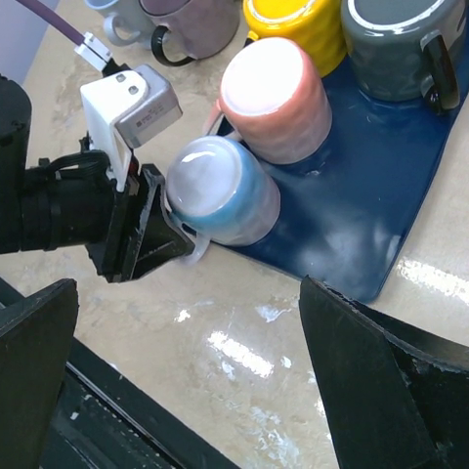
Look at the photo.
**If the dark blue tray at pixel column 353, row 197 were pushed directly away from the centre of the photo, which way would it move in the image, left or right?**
Right.

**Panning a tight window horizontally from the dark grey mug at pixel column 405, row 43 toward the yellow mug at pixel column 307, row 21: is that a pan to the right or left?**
Left.

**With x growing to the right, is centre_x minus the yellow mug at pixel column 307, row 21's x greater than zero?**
No.

